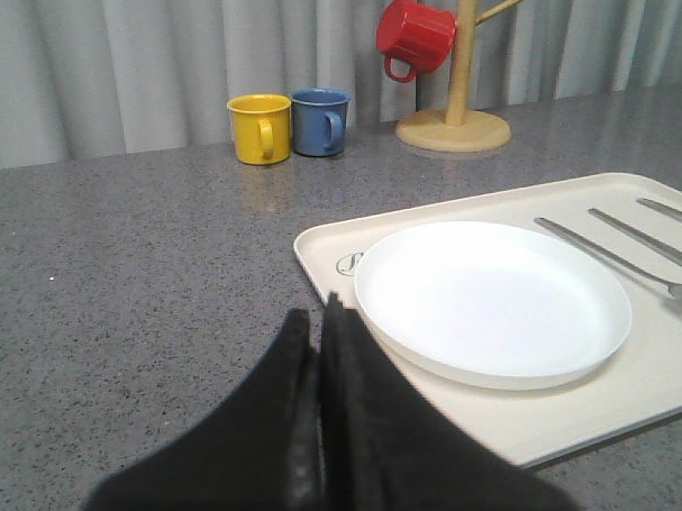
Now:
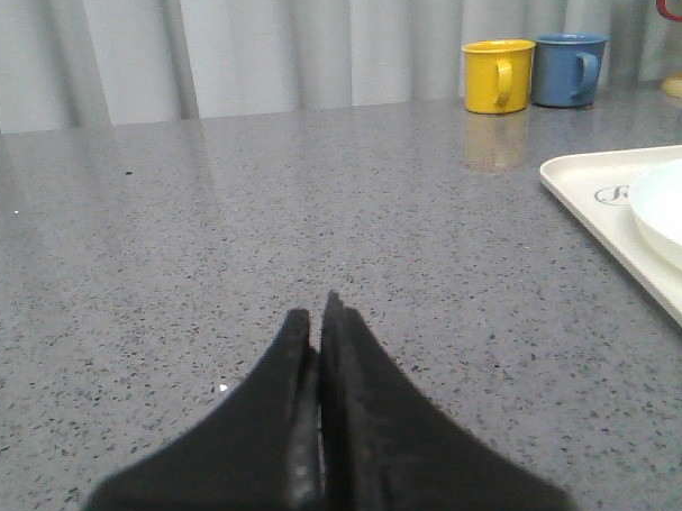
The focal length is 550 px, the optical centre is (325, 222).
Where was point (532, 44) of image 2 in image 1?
[288, 102]
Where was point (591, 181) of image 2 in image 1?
[334, 249]
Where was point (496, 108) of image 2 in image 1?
[263, 160]
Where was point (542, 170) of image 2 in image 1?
[295, 244]
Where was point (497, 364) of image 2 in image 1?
hidden
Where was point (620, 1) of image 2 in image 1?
[360, 56]
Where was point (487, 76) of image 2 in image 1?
[252, 133]
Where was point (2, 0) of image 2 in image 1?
out of view
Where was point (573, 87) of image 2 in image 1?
[325, 140]
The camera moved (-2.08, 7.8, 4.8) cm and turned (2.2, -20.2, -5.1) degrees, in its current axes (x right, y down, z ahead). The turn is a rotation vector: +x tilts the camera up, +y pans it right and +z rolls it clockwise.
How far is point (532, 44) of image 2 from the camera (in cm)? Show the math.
In image 1: (288, 102)
Lens distortion: small
Without the rotation = (288, 102) rotated by (-2.2, 20.2, 5.1) degrees = (496, 125)
Shift in y = 125 - 44 = 81 px
Pixels from centre = 125 - 222 = -97 px
Depth = (focal length · move down - pixels from centre · move ahead) / shift = (550 · 7.8 - (-97) · 4.8) / 81 = (4290 - (-465.6)) / 81 = 4755.6 / 81 = 58.7 cm
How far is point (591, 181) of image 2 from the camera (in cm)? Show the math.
In image 1: (334, 249)
Lens distortion: small
Without the rotation = (334, 249) rotated by (-2.2, 20.2, 5.1) degrees = (534, 283)
Shift in y = 283 - 181 = 102 px
Pixels from centre = 283 - 222 = 61 px
Depth = (focal length · move down - pixels from centre · move ahead) / shift = (550 · 7.8 - 61 · 4.8) / 102 = (4290 - 292.8) / 102 = 3997.2 / 102 = 39.2 cm
